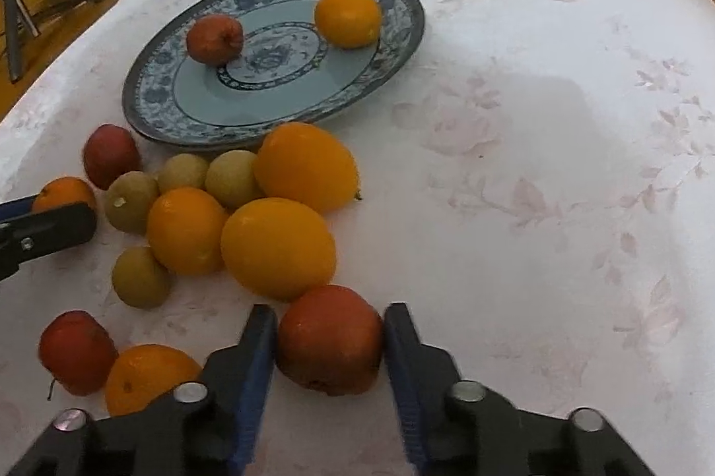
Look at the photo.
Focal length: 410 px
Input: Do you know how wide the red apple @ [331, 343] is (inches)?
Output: That'd be about 1.1 in.
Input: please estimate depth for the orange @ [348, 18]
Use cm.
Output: Estimated at 18.6 cm.
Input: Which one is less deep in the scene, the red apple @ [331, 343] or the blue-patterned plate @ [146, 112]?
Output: The red apple is nearer the lens.
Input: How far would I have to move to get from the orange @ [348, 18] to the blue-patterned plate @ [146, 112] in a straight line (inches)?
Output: ~4.6 in
